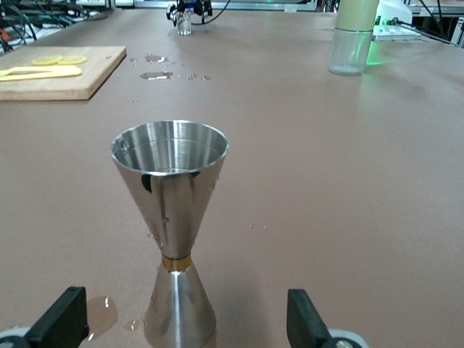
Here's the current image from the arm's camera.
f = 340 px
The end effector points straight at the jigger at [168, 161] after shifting 0.9 cm left and 6.4 cm up.
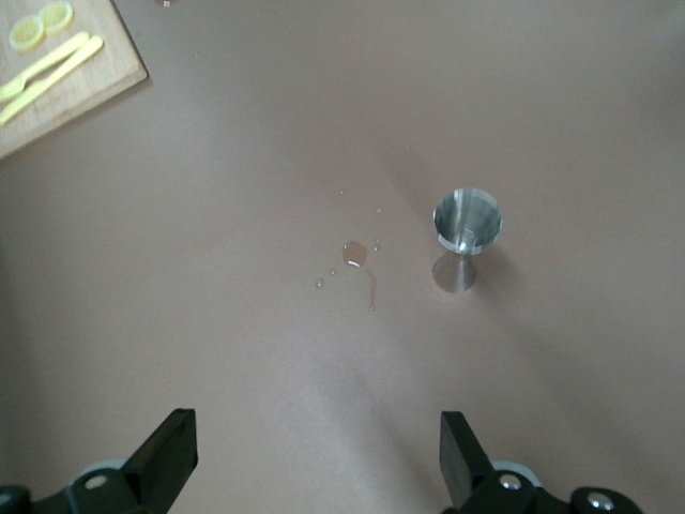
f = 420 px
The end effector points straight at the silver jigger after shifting 10.5 cm right and 8.1 cm up.
